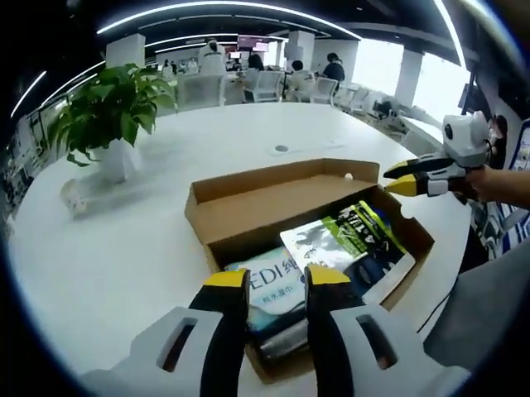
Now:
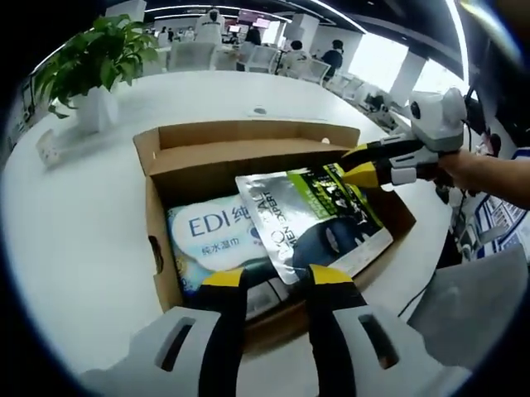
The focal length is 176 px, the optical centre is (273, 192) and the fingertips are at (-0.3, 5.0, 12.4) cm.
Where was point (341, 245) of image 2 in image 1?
[372, 277]
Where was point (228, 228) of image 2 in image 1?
[282, 279]
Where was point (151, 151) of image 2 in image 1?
[196, 214]
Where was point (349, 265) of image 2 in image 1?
[378, 292]
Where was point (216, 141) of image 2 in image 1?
[249, 190]
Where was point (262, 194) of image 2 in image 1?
[305, 246]
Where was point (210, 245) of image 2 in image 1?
[269, 294]
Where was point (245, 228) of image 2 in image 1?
[295, 277]
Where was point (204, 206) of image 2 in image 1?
[257, 262]
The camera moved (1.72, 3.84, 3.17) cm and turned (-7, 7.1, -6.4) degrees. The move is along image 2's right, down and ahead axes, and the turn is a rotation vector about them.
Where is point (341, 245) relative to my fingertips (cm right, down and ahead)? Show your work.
Same point in image 1: (372, 277)
Lens distortion: too large to triangulate
Depth ≈ 16.2 cm
Right of the camera ≈ 6.8 cm
Down from the camera ≈ 5.3 cm
Offset = (right, down, depth) − fingertips = (6.8, 5.3, 16.2) − (-0.3, 5.0, 12.4) = (7.1, 0.3, 3.8) cm
Between the fingers? no
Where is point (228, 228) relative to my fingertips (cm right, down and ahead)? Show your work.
Same point in image 1: (282, 279)
Lens distortion: too large to triangulate
Depth ≈ 14.8 cm
Right of the camera ≈ -3.9 cm
Down from the camera ≈ 3.2 cm
Offset = (right, down, depth) − fingertips = (-3.9, 3.2, 14.8) − (-0.3, 5.0, 12.4) = (-3.6, -1.8, 2.4) cm
Between the fingers? no
